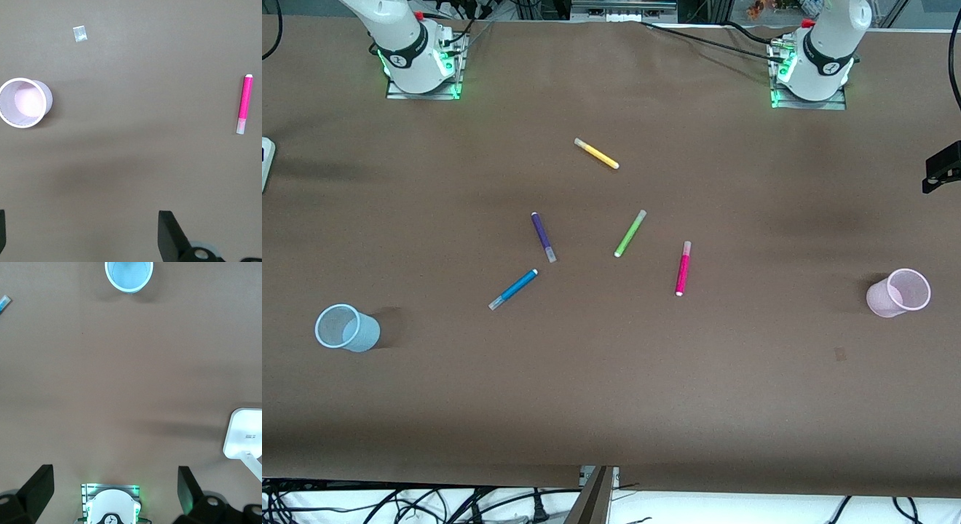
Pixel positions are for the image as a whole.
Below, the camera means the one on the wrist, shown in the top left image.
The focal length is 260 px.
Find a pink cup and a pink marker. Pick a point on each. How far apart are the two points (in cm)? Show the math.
Pink cup: at (22, 103), depth ≈ 55.3 cm
Pink marker: at (245, 103), depth ≈ 56.5 cm
Offset across the image ≈ 48.4 cm
Depth offset = 56.5 - 55.3 = 1.2 cm
Distance = sqrt(offset across the image^2 + depth offset^2) = sqrt(48.4^2 + 1.2^2) = 48.4 cm
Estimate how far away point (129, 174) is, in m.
0.59
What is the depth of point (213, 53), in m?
0.55
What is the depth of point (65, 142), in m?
0.58
